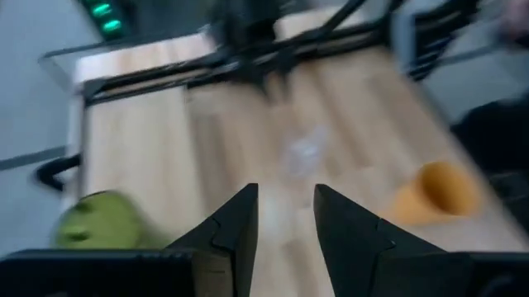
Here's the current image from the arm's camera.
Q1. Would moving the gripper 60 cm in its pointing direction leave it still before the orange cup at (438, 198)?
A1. No

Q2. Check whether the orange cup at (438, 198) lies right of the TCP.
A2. Yes

